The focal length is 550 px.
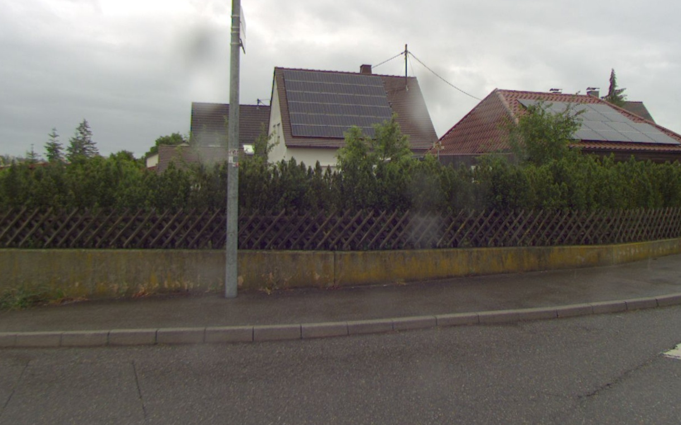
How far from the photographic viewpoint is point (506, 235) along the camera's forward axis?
9126 millimetres

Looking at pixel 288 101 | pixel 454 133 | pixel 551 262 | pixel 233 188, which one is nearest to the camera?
pixel 233 188

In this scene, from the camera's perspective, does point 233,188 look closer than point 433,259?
Yes

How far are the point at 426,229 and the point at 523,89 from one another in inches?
633

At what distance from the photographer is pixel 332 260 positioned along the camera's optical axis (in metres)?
7.92

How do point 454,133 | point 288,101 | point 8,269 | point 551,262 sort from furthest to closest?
1. point 288,101
2. point 454,133
3. point 551,262
4. point 8,269

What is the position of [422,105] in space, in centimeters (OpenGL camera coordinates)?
(508, 645, -3423)

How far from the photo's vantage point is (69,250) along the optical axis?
7901 millimetres

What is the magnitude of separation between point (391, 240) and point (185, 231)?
9.92ft

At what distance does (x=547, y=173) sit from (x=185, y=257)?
6.05 meters

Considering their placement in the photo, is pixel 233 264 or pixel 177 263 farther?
pixel 177 263

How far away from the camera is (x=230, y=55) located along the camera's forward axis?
289 inches

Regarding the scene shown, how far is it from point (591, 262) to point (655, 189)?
2790 mm

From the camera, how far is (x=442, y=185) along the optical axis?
341 inches

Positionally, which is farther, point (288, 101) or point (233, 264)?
point (288, 101)

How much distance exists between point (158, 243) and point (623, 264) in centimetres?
772

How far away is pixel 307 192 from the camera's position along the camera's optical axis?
27.1 ft

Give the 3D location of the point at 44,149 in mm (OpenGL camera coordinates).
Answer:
(-20698, 4270, -38323)

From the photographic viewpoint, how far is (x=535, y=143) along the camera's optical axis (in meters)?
14.2

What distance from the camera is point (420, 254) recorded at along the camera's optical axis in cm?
835

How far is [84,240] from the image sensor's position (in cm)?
815

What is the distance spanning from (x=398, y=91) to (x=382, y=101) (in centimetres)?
182

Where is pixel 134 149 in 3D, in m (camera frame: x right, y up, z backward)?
(-14.96, 4.38, -39.79)
